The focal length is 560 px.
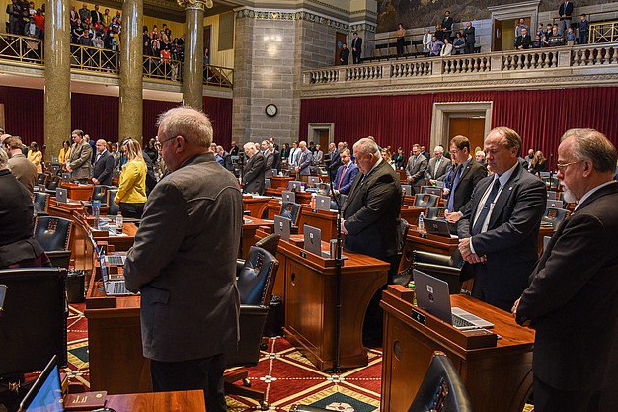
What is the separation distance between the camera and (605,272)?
5.98 ft

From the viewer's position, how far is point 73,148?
10861 mm

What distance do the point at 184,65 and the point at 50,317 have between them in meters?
14.3

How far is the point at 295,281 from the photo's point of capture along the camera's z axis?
4.04m

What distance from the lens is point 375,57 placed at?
1786 cm

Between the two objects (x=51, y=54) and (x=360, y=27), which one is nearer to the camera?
(x=51, y=54)

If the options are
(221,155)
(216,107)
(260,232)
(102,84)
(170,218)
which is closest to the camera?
(170,218)

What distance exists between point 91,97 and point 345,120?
810 centimetres

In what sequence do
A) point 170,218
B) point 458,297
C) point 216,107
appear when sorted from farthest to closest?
point 216,107
point 458,297
point 170,218

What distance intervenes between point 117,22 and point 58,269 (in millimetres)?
16247

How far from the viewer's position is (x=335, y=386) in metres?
3.38

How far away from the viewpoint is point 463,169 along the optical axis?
5.13 m

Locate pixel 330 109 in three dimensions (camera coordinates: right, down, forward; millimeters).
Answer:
(658, -2979, 17281)

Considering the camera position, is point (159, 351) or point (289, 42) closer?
point (159, 351)

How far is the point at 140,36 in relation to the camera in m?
14.4

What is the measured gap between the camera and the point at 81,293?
4635 millimetres

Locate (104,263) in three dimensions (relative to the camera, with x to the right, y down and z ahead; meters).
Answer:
(-1.04, 0.29, 2.88)

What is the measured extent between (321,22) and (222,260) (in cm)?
1685

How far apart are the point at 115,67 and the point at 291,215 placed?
11.7 metres

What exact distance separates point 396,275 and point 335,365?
0.87 m

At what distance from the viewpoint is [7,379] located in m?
3.07

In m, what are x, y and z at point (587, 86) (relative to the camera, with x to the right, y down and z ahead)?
(6.15, -2.63, 12.24)

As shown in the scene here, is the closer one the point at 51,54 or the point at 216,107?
the point at 51,54
